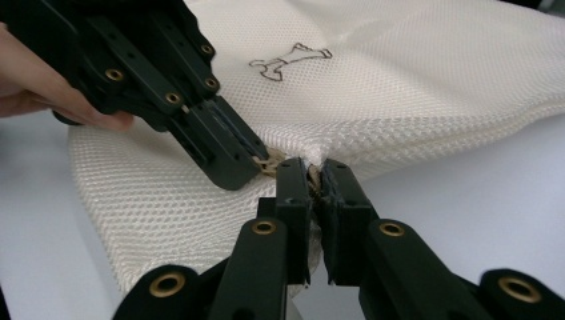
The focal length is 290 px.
Depth comparison of the spot at pixel (32, 40) and the spot at pixel (453, 54): the farther is the spot at pixel (453, 54).
Depth comparison of the spot at pixel (161, 172) and the spot at pixel (541, 135): the farther is the spot at pixel (541, 135).
Depth comparison of the spot at pixel (101, 114) and the spot at pixel (55, 46): the farther is the spot at pixel (101, 114).
Measured in 3D, the distance from the spot at pixel (99, 60) to the spot at pixel (55, 46) is 0.022 metres.
The distance from the camera to the spot at pixel (99, 60) is 0.123 metres.
The segment joining the spot at pixel (32, 40) and the spot at pixel (453, 54) has a length of 0.291 metres.
From the spot at pixel (101, 114) to the spot at pixel (541, 135) it is 0.301 metres.
